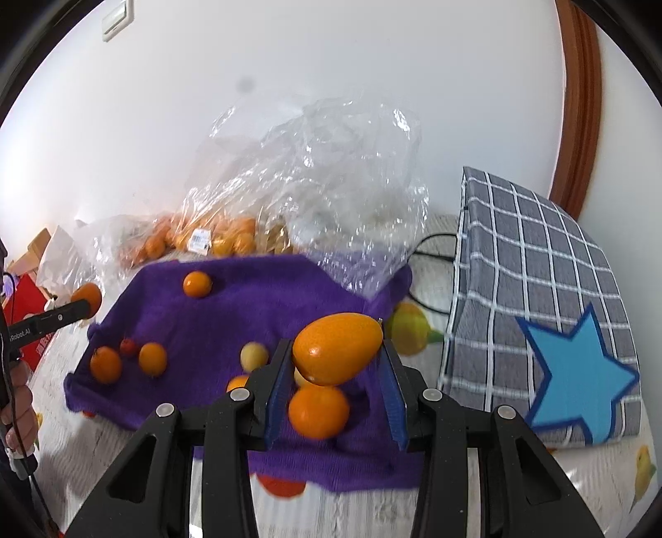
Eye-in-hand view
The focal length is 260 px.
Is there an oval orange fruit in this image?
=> Yes.
